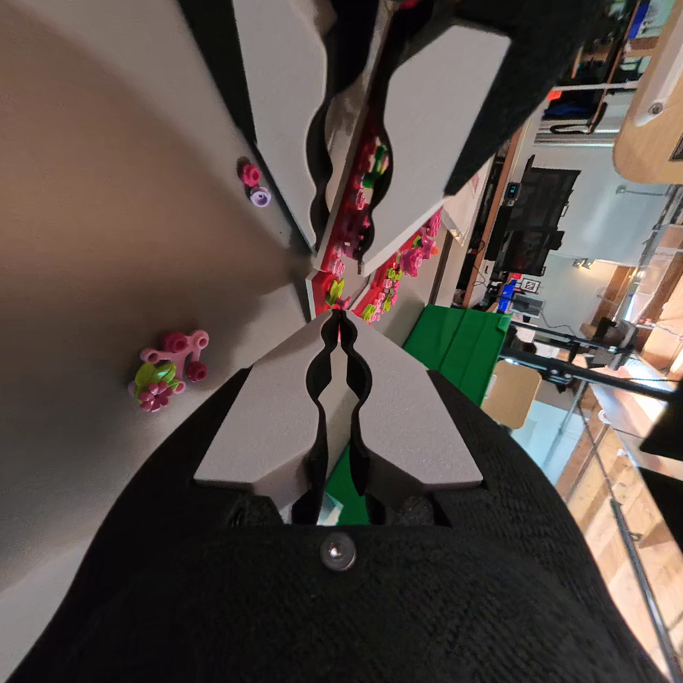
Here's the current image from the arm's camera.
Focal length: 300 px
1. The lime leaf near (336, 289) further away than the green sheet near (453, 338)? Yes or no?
no
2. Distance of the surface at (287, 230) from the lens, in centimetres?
around 14.1 cm
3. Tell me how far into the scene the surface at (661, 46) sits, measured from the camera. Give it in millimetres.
around 320 mm
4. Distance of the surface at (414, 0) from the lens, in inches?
around 3.6 in
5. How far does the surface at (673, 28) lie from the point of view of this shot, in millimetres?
around 308 mm
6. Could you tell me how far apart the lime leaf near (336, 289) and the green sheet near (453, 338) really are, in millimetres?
around 253 mm
